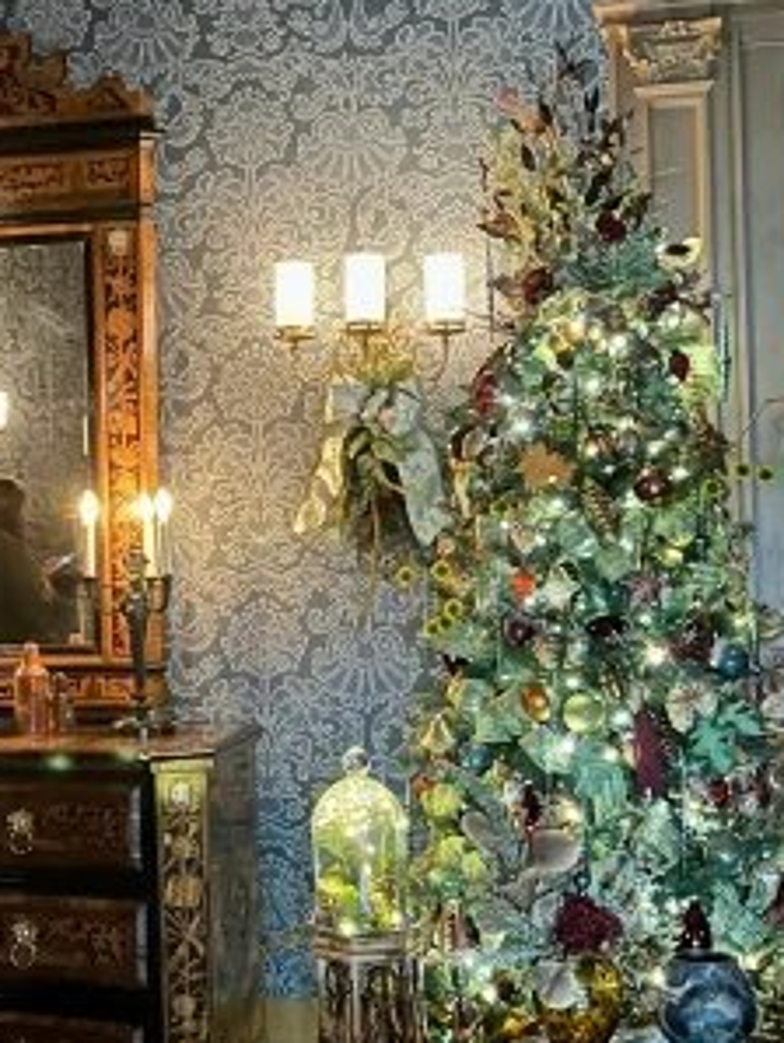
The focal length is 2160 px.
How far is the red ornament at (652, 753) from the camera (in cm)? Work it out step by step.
Edges: (645, 708), (652, 798)
Physical size ≈ 19.4 cm
Size in the image = √((652 - 645)² + (798 - 708)²) = 90 px
Depth = focal length · physical size / size in the image = 2160 · 19.4 / 90 = 465.6 cm
